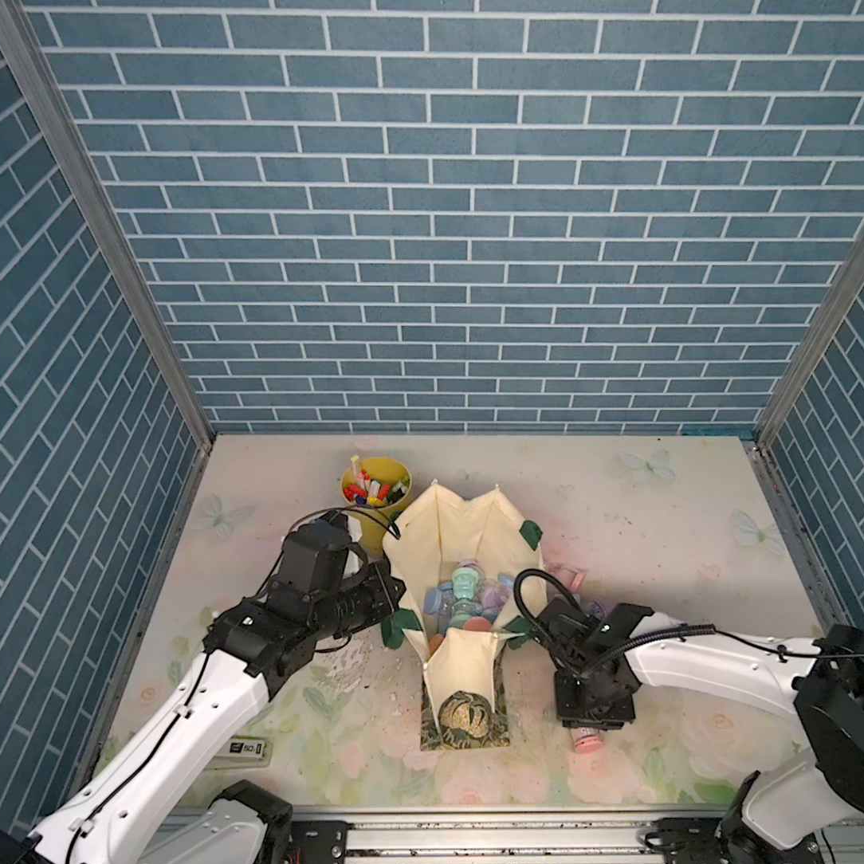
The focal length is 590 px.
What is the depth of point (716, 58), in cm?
75.6
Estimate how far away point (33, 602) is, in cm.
76.7
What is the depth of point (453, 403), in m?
1.211
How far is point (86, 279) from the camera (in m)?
0.881
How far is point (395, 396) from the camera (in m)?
1.195
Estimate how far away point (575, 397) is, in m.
1.203
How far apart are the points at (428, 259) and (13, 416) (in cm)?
62.8
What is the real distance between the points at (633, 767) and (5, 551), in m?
0.868
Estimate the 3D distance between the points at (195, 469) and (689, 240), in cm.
103.5
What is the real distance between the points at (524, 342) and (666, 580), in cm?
49.8
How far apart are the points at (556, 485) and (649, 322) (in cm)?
34.3
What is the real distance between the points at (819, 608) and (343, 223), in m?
1.016
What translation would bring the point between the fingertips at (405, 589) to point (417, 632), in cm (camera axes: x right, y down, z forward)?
2.0, 4.6, -4.7
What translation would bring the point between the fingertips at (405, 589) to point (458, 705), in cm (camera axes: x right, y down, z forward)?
7.1, 17.0, 3.9
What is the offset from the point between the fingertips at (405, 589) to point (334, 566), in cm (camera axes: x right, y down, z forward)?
-5.4, -5.6, -18.4
